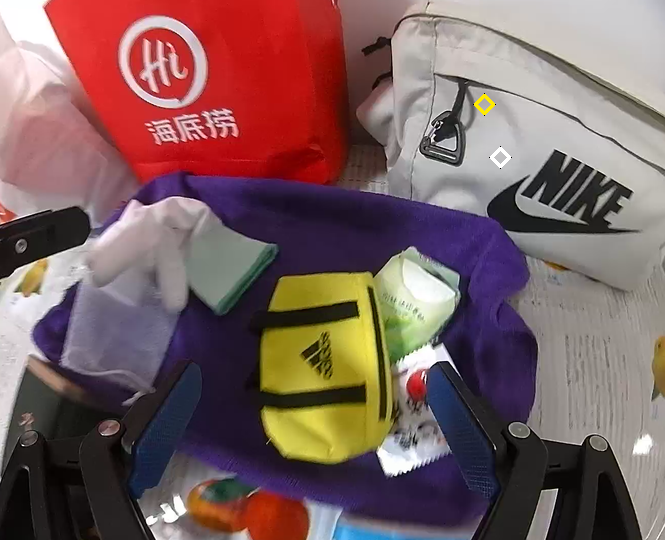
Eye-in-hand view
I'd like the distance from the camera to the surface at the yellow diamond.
17.7 cm
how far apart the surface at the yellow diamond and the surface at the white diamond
3.9 cm
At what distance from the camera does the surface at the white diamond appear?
18.6 cm
